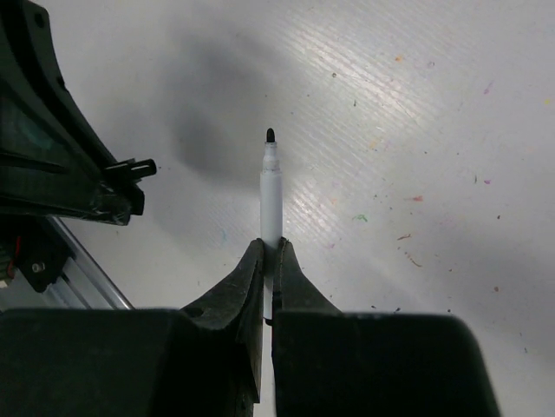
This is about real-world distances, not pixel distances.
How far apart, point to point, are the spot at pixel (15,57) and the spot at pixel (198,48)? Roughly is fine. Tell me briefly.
15 cm or so.
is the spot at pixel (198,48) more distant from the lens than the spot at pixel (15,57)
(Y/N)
Y
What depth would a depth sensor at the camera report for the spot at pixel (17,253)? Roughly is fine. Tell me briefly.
It's 38 cm away.
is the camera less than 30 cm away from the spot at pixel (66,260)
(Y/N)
N
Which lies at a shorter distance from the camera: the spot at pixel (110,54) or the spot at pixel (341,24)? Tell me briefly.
I'd say the spot at pixel (341,24).
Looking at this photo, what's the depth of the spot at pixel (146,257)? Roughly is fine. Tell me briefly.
Somewhere near 32 cm.
